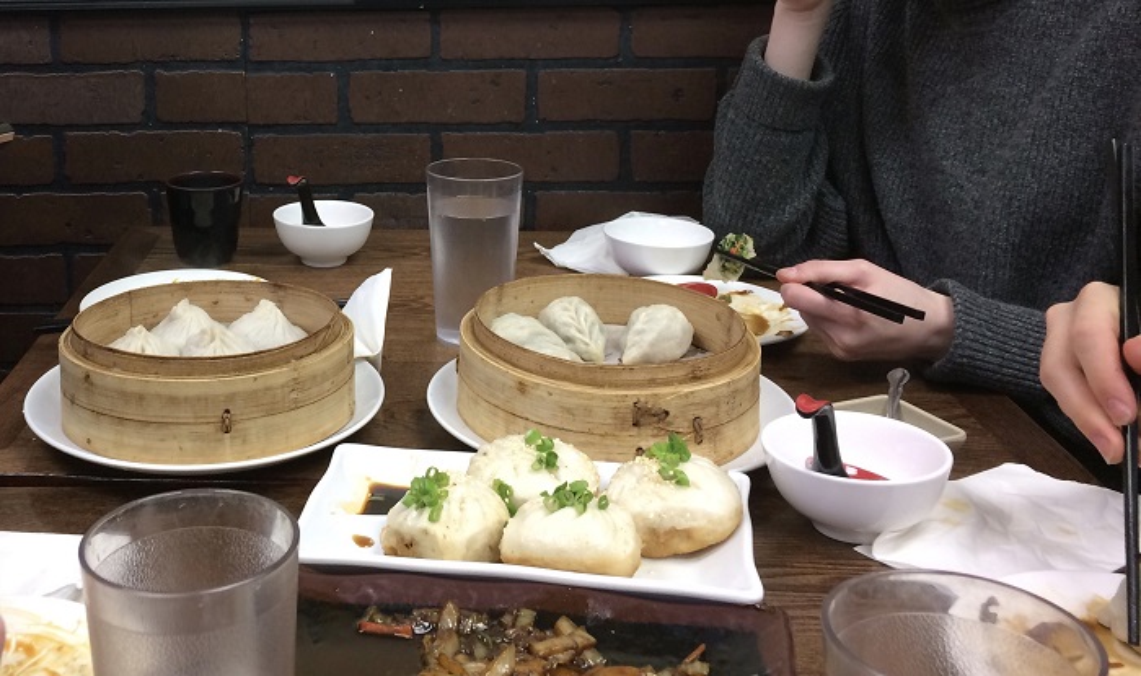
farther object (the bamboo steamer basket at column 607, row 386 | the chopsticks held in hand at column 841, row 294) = chopsticks held in hand
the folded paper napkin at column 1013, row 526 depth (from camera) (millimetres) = 997
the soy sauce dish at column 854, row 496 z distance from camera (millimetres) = 973
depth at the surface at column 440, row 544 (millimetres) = 928
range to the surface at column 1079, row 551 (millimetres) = 981
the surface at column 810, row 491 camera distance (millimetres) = 986
